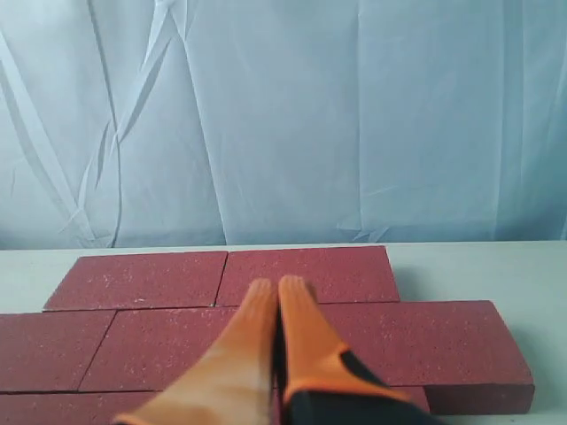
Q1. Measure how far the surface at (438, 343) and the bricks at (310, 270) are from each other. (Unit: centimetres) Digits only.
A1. 19.4

